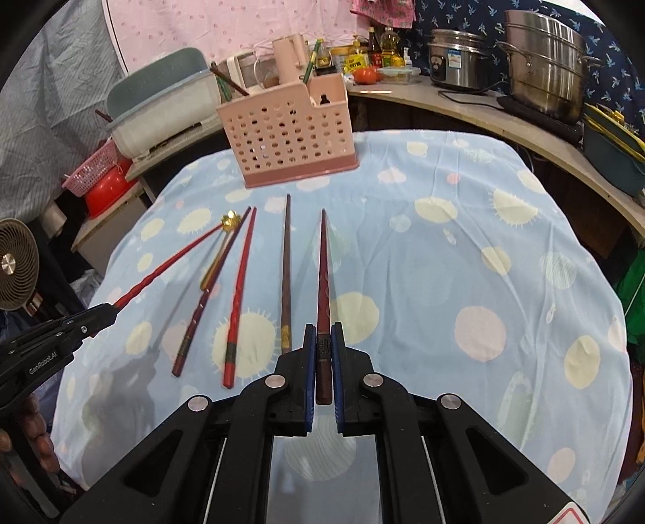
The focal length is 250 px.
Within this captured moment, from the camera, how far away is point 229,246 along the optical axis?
11.39 inches

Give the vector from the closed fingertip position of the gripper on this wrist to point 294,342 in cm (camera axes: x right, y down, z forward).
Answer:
(-2.5, 2.1, 6.6)

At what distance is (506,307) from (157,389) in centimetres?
32.5

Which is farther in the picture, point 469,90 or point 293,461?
point 469,90

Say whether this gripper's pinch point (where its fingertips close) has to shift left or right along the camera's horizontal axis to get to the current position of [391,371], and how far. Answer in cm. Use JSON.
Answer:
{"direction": "right", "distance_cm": 4.7}

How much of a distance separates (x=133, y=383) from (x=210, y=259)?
17.6 centimetres

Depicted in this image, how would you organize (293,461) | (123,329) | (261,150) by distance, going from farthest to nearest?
(261,150), (123,329), (293,461)

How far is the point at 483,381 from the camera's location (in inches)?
5.55

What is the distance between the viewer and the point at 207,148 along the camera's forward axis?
26.29 inches

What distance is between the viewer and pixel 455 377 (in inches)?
5.87

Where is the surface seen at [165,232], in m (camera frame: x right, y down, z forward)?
(-0.262, -0.064, 0.349)

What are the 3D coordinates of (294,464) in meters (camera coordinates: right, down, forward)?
(-0.021, 0.131, 0.132)

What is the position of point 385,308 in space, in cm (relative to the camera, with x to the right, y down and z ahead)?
(5.0, 3.0, 20.0)

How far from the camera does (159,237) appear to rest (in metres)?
0.345

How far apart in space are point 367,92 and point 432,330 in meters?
0.824

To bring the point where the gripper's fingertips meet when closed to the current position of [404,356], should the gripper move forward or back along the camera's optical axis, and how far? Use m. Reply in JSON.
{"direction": "forward", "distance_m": 0.041}

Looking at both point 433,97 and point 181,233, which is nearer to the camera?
point 181,233

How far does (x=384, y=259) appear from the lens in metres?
0.234

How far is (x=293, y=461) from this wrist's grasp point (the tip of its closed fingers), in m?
0.095

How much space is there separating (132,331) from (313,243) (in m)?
0.244

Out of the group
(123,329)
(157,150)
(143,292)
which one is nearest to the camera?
(123,329)

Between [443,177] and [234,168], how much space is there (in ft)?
1.231

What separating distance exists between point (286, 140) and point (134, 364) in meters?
0.348

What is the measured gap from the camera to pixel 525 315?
161mm

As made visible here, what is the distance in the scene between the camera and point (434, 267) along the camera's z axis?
0.705 ft

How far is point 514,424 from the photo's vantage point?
0.112 metres

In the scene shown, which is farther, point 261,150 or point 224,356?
point 261,150
